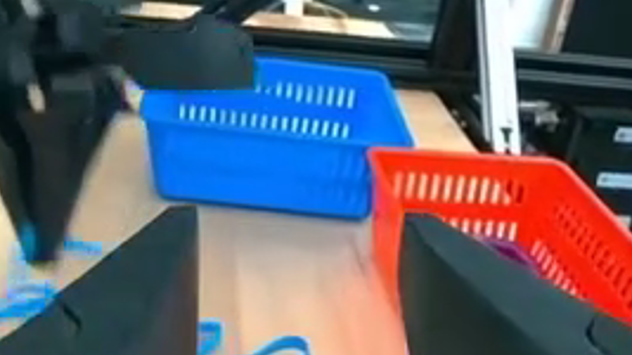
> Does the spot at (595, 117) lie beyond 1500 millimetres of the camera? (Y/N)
N
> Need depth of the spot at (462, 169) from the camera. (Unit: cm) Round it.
about 43 centimetres
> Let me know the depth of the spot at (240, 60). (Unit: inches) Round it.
about 12 inches
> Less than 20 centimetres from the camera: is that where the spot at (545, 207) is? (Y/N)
N
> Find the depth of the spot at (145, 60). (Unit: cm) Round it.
about 30 centimetres
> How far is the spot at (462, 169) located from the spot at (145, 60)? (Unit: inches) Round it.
about 8 inches
